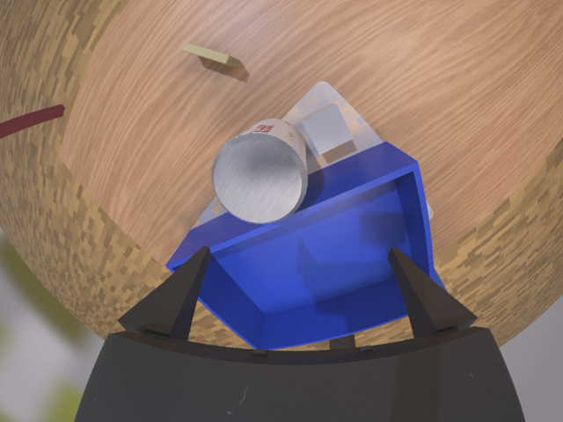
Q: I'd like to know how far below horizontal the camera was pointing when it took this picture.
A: 61 degrees.
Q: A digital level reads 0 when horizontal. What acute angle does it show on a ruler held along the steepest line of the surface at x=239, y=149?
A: 0 degrees.
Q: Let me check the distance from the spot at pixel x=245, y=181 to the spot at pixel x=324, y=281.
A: 0.253 m.
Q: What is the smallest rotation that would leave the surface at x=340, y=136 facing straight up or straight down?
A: 0 degrees.
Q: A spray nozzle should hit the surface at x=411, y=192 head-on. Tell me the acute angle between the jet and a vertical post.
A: 90 degrees.
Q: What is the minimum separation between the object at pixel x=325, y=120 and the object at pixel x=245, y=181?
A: 0.009 m.
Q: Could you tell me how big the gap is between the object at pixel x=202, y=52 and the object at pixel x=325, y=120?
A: 0.095 m.
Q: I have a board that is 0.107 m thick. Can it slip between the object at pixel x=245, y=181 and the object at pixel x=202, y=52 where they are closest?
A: No.
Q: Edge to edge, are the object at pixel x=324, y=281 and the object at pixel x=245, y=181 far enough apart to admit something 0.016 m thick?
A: No.
